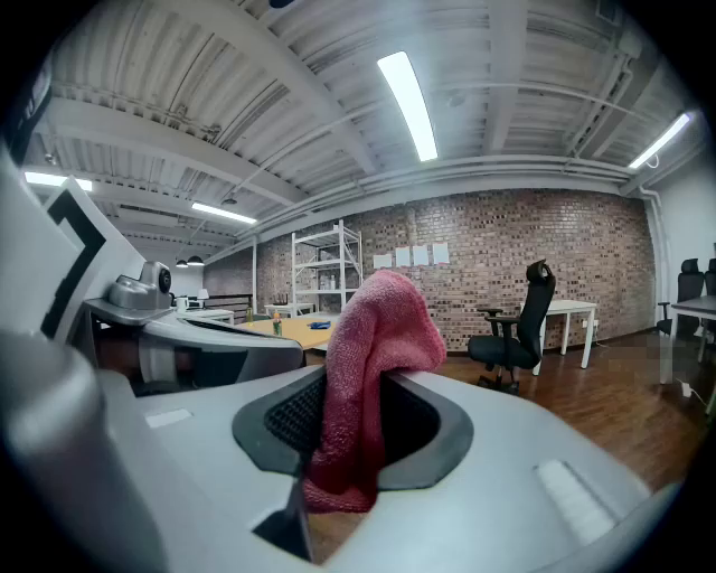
* **the point at (420, 144) camera distance (centimeters):** 130
* **the point at (474, 197) camera distance (centimeters):** 203
* **the point at (359, 131) camera distance (centimeters):** 171
* **the point at (389, 209) camera distance (centimeters):** 262
* **the point at (321, 169) camera distance (centimeters):** 246
* **the point at (420, 250) camera distance (centimeters):** 241
